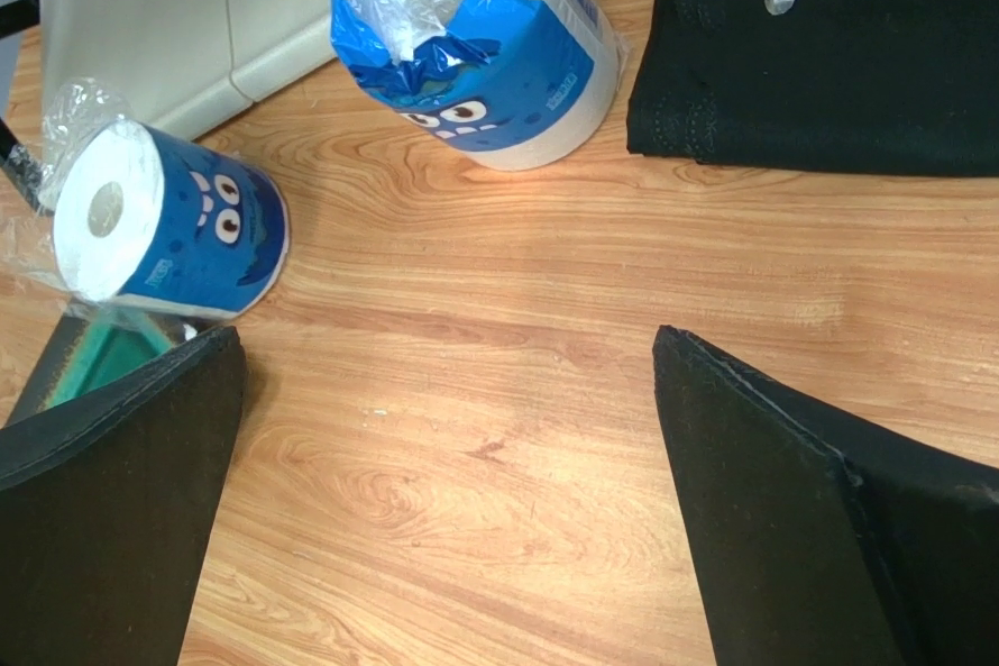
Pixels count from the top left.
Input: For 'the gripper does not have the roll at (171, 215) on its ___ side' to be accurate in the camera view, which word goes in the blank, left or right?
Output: Right.
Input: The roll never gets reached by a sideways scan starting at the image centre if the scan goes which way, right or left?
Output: Right.
